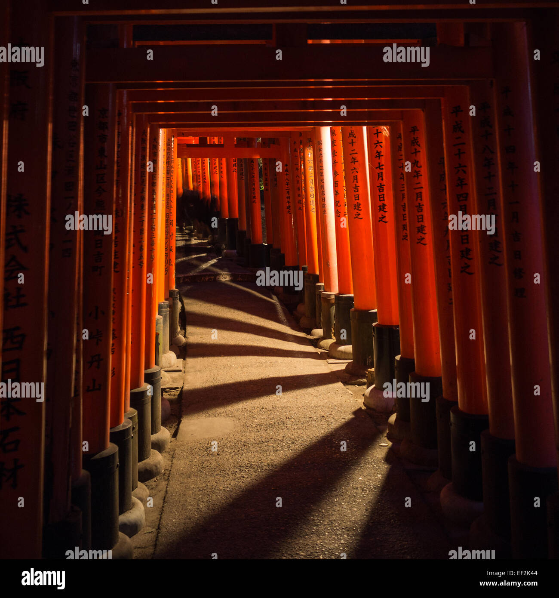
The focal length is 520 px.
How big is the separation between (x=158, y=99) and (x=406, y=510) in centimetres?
316

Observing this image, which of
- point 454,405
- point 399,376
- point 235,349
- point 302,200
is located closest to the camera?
point 454,405

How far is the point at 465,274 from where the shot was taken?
126 inches

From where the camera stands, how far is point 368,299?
6566mm

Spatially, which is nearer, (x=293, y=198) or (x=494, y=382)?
(x=494, y=382)

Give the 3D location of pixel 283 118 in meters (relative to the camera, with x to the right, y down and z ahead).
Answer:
(0.03, -1.41, 4.07)

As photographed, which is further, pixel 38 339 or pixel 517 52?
pixel 517 52

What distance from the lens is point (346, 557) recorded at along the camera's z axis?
2971 millimetres

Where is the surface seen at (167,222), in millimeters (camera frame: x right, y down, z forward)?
(-1813, -1242, 8445)

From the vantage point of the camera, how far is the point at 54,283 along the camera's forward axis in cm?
232

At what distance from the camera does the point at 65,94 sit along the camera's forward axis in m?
2.36

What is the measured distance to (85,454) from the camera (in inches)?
110

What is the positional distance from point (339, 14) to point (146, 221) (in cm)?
256

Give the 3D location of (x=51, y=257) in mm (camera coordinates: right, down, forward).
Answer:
(-1016, -187, 2324)

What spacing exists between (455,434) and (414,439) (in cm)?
97

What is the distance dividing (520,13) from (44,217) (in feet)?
7.06

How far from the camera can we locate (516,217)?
254 cm

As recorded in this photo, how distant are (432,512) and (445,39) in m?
3.00

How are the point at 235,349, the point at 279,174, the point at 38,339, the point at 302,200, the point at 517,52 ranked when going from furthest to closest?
the point at 279,174
the point at 302,200
the point at 235,349
the point at 517,52
the point at 38,339

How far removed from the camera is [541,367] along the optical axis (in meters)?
2.48

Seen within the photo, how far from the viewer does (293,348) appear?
8156mm

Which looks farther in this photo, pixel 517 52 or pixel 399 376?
pixel 399 376

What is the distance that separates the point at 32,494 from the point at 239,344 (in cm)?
615
